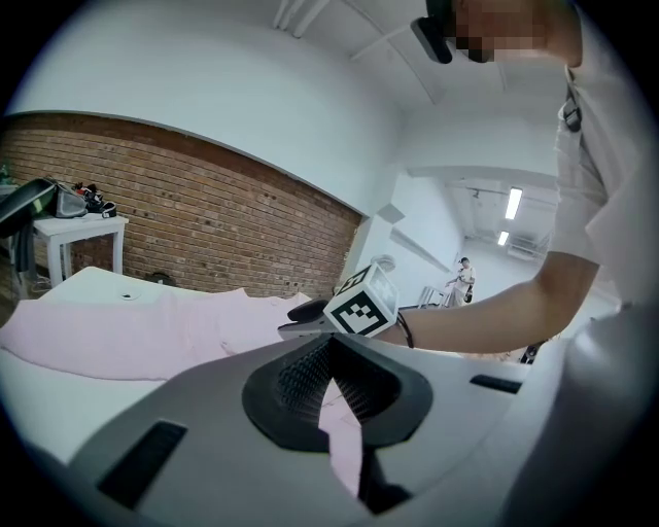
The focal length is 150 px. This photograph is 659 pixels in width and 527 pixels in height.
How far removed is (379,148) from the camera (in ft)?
5.109

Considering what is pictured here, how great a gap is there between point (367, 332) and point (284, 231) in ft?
4.425

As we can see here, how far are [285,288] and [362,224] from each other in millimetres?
1159

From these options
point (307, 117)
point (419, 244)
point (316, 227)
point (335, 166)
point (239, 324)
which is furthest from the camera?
point (419, 244)

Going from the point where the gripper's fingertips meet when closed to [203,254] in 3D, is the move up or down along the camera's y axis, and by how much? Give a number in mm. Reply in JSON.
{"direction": "up", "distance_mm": 95}

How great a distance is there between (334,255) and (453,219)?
4098mm

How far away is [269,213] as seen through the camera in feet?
4.157

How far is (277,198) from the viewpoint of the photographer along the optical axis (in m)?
1.264

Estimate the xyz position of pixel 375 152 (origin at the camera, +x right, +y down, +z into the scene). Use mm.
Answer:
(512, -1227, 1543)

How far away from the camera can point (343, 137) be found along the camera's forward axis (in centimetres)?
127.7

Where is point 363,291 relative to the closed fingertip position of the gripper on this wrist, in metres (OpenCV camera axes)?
(0.029, -0.018, 0.060)

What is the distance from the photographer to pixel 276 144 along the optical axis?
100.2 cm

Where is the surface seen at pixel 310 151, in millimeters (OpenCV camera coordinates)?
(-171, -922, 1167)

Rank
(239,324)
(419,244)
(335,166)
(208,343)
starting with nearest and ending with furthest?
(208,343)
(239,324)
(335,166)
(419,244)

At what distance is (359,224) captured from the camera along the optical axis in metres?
1.883

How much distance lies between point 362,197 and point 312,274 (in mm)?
1026

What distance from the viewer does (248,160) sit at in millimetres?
1028

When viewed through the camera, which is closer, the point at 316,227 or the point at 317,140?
the point at 317,140

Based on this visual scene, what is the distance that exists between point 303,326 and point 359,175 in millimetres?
1682

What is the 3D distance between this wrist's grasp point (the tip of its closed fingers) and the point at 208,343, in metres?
0.271

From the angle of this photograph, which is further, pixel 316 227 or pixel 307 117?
pixel 316 227

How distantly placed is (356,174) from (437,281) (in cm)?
473.3

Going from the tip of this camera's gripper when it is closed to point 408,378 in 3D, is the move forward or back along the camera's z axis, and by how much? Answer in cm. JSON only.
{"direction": "back", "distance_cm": 6.0}

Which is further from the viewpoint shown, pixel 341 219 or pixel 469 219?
pixel 469 219

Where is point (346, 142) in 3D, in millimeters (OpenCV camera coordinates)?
(156, -1152, 1313)

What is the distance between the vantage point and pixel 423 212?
8.384ft

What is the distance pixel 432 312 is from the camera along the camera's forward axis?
202mm
